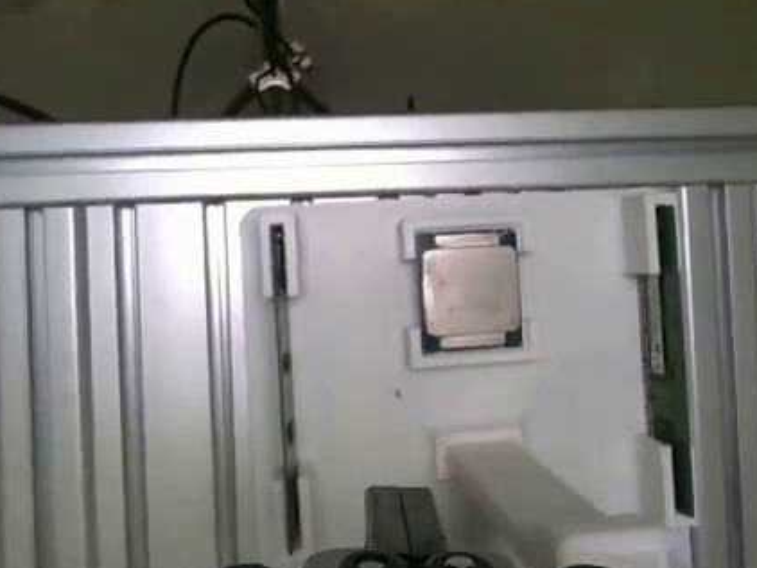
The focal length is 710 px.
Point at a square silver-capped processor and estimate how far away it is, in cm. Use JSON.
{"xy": [470, 276], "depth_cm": 30.7}
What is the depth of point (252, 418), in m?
0.314
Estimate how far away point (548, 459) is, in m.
0.320
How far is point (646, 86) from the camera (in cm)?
124.3
